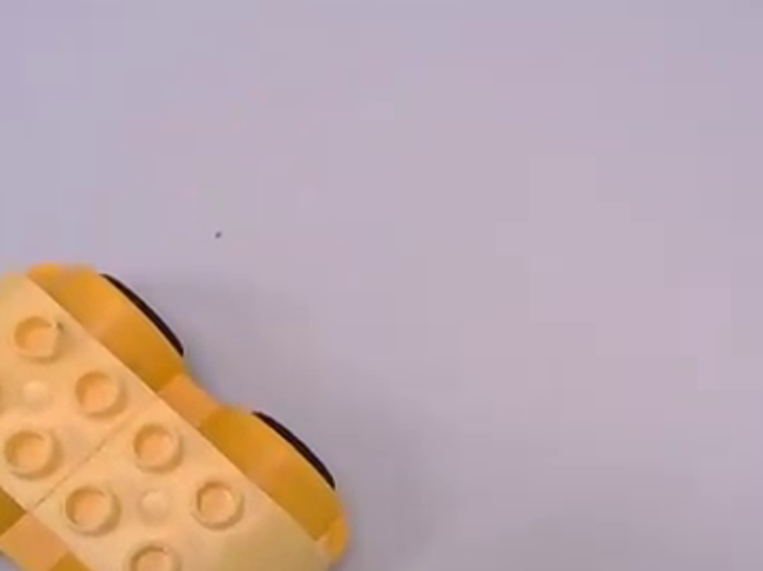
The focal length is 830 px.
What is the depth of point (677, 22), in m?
0.277
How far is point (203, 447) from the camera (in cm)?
16.0
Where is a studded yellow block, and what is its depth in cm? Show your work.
Location: (47, 424)
Opposite edges: (19, 567), (189, 379)
Apparent size = √((189 − 19)² + (567 − 379)²) = 253 px
Actual size ≈ 4.9 cm
Distance from the camera = focal length × actual size / apparent size = 830 × 4.9 / 253 = 16.1 cm
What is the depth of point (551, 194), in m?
0.244
